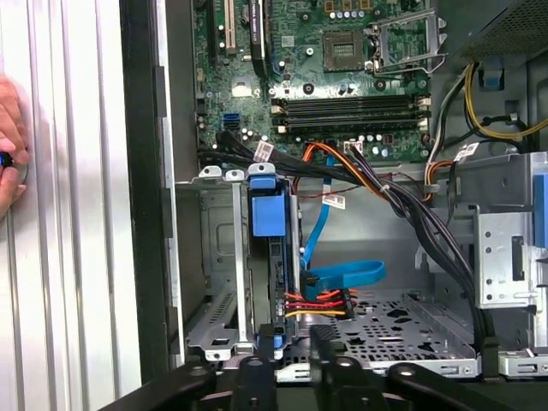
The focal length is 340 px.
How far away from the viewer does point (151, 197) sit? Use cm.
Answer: Estimated at 21.1 cm.
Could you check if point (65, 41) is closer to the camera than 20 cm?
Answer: No.
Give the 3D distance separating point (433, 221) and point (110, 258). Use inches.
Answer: Approximately 13.7 in.
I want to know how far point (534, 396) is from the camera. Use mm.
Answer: I'd say 206 mm.
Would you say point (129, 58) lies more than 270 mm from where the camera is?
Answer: No.
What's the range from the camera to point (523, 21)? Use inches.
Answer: Depth: 10.3 in.
